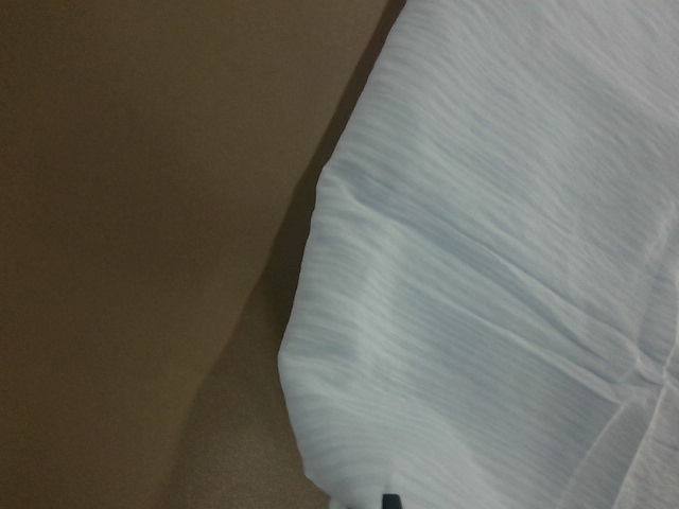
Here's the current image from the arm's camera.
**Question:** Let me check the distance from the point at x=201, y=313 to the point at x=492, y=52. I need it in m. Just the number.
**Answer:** 0.165

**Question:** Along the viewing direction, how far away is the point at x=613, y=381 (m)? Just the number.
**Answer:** 0.239

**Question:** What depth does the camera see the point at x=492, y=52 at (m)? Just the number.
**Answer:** 0.215

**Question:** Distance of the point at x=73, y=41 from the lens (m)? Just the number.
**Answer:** 0.171

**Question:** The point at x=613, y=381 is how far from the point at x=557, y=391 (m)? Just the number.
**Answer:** 0.033

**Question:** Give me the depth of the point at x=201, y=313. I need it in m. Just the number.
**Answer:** 0.188

